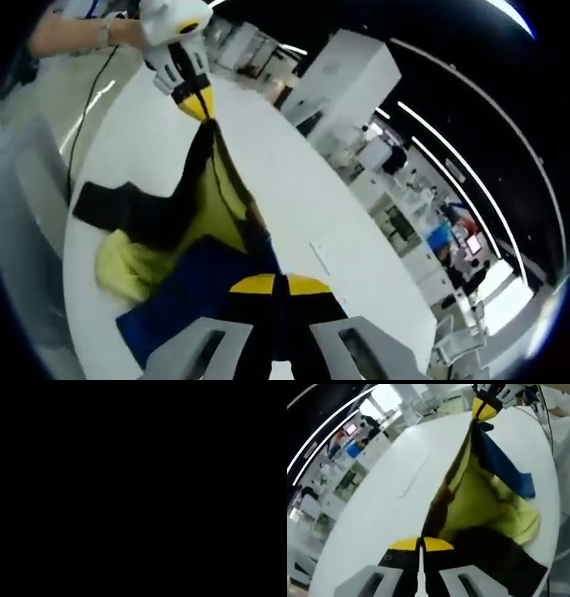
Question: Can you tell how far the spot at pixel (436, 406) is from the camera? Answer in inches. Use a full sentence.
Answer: The distance from the camera to the spot at pixel (436, 406) is 117.8 inches.

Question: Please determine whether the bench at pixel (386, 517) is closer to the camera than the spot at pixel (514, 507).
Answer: No.

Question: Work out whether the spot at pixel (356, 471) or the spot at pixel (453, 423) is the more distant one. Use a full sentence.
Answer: Between the spot at pixel (356, 471) and the spot at pixel (453, 423), the one lying at greater depth is the spot at pixel (356, 471).

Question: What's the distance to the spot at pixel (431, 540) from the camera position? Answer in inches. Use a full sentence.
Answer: The depth of the spot at pixel (431, 540) is 4.2 inches.

